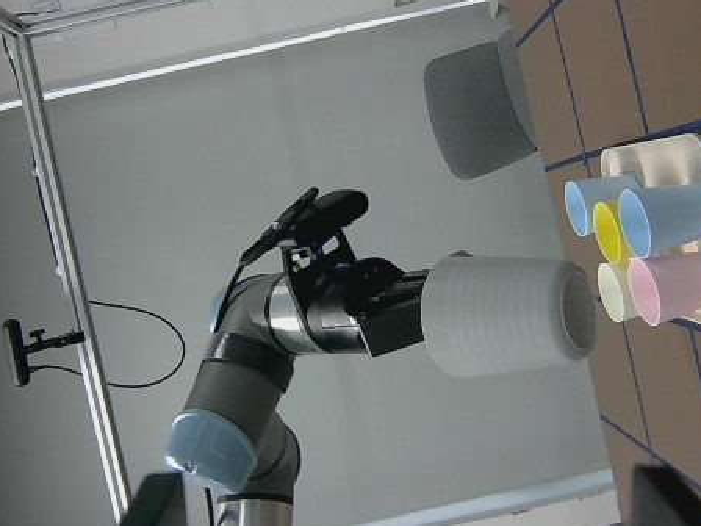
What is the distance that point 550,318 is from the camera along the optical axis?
0.467m

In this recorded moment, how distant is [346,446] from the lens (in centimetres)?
258.6

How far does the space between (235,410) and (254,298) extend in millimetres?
99

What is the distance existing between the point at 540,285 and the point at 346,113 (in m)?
2.210

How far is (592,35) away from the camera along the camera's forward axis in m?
0.989

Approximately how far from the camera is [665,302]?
77.8cm

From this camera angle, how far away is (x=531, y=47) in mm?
1271

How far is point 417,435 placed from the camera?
102.41 inches

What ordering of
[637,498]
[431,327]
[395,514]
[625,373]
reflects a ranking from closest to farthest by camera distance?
[637,498], [431,327], [625,373], [395,514]

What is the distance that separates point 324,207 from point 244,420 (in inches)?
7.87

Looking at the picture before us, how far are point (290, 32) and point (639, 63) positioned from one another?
1924 millimetres

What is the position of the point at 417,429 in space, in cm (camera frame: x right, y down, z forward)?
(23.4, 58.6, 260.4)

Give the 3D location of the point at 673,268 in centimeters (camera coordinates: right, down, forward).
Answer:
(34.5, 0.6, 77.9)

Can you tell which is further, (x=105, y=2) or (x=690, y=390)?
(x=105, y=2)

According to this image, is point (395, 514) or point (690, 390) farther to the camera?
point (395, 514)

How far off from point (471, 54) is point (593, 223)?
1.418 metres

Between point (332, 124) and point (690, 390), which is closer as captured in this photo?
point (690, 390)

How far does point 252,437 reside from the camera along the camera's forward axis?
2.158ft

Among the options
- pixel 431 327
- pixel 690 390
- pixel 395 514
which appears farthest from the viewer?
pixel 395 514

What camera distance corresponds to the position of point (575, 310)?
0.476 meters

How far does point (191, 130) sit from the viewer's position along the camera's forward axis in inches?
103.24

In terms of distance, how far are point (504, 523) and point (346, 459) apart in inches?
23.59

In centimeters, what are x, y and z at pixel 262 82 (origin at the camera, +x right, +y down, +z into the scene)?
(-32.1, -65.7, 261.3)
